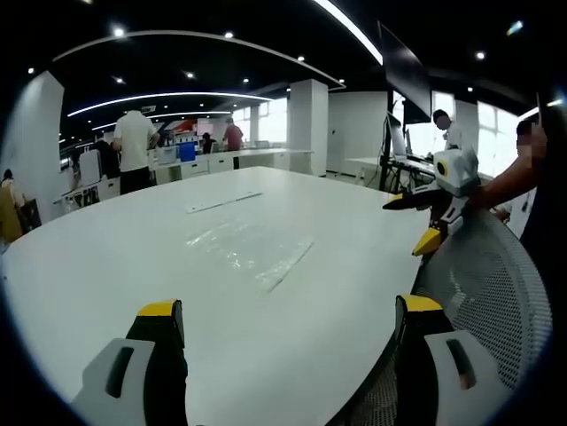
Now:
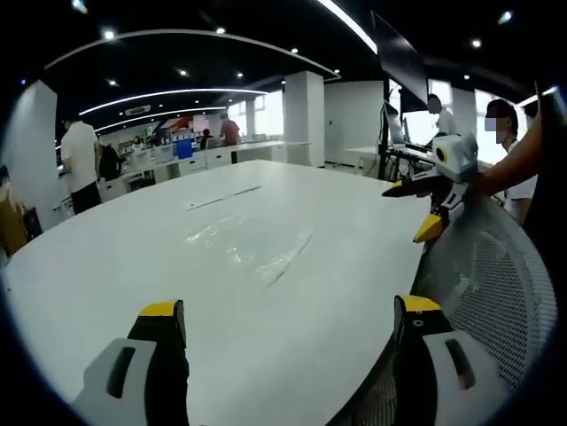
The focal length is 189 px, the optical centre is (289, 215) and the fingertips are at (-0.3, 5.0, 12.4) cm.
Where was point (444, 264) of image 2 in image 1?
[441, 276]
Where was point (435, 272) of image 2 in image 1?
[432, 284]
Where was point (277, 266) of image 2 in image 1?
[276, 274]
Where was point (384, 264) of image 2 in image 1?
[381, 275]
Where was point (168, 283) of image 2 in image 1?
[167, 283]
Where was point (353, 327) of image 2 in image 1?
[350, 333]
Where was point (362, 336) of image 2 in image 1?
[359, 343]
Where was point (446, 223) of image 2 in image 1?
[445, 236]
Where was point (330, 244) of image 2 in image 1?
[329, 254]
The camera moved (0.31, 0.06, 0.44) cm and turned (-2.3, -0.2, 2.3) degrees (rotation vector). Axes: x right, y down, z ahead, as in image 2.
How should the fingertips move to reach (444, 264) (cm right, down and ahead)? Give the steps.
In image 1: (441, 276)
Lens distortion: too large to triangulate
Depth by eye ≈ 21.7 cm
Right of the camera ≈ 24.5 cm
Down from the camera ≈ 7.8 cm
Offset = (right, down, depth) − fingertips = (24.5, 7.8, 21.7) − (-0.3, 5.0, 12.4) = (24.8, 2.8, 9.3) cm
Between the fingers? no
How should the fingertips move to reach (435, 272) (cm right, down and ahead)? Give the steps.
In image 1: (432, 284)
Lens distortion: too large to triangulate
Depth by eye ≈ 22.8 cm
Right of the camera ≈ 23.5 cm
Down from the camera ≈ 9.2 cm
Offset = (right, down, depth) − fingertips = (23.5, 9.2, 22.8) − (-0.3, 5.0, 12.4) = (23.8, 4.2, 10.4) cm
Between the fingers? no
